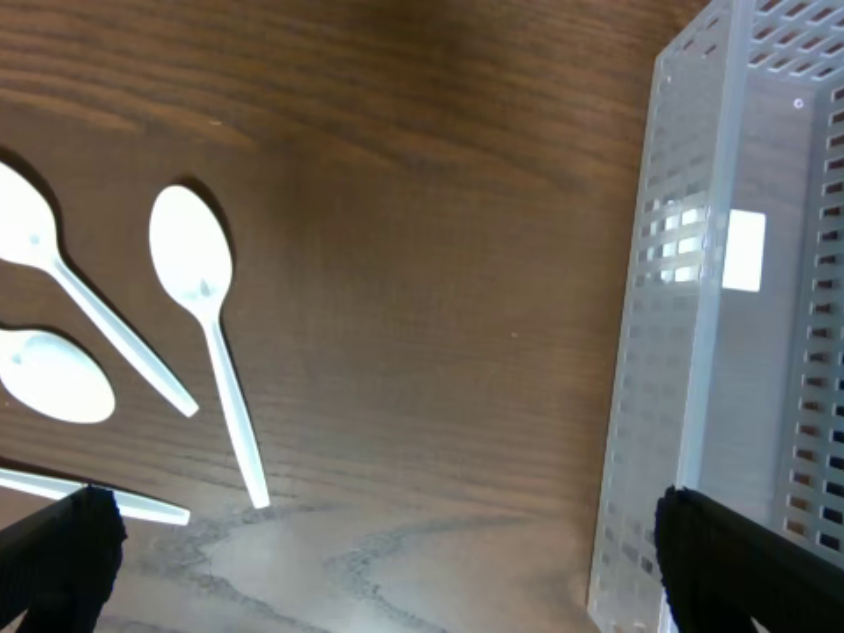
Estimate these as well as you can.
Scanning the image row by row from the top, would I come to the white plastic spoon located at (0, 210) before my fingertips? yes
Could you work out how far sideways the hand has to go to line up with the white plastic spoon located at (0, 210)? 7.4 inches to the left
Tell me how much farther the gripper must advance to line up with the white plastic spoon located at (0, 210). 8.0 inches
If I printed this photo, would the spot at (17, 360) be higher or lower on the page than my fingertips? higher
